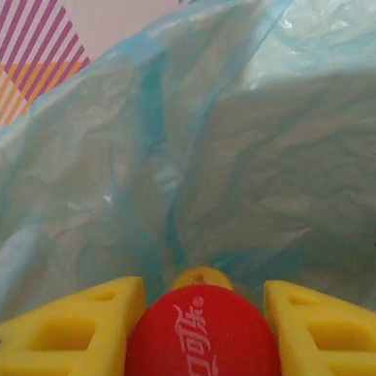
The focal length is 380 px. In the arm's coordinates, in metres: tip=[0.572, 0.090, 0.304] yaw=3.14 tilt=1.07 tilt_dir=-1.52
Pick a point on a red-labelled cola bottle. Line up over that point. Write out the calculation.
Red-labelled cola bottle: pixel (202, 341)
Spot straight below the gripper: (205, 300)
Gap right in the image ≈ 0.001 m
Gap up in the image ≈ -0.013 m
Image right, in the arm's axes = (cos(yaw), sin(yaw)) = (cos(3.14), sin(3.14)) = (-1.000, 0.002)
Image up, in the arm's axes = (-sin(yaw), cos(yaw)) = (-0.002, -1.000)
Move = gap right × image right + gap up × image up = 0.001 × (-1.000, 0.002) + (-0.013) × (-0.002, -1.000) = (-0.001, 0.013) m
Goal = tip + move = (0.572, 0.090) + (-0.001, 0.013) = (0.571, 0.103) m
Length of the move = √((-0.001)² + 0.013²) = 0.013 m
Lined up to begin with (within 0.02 m)? 0.013 < 0.02, so yes
